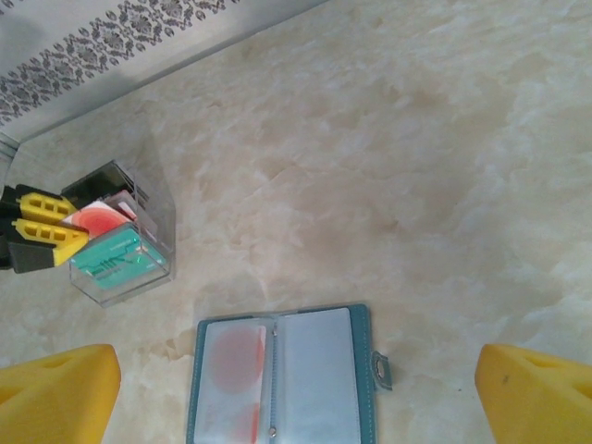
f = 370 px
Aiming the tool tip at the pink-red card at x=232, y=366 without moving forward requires 2.1 in to the left and 6.3 in down.
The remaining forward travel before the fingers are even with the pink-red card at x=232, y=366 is 5.9 in.
